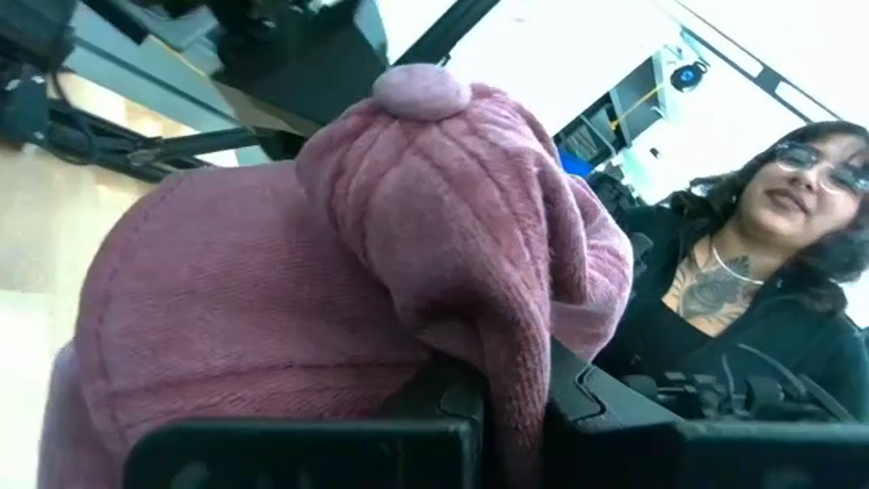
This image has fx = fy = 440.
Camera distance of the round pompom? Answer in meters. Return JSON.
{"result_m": 0.085}

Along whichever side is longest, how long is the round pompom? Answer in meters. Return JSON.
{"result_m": 0.020}

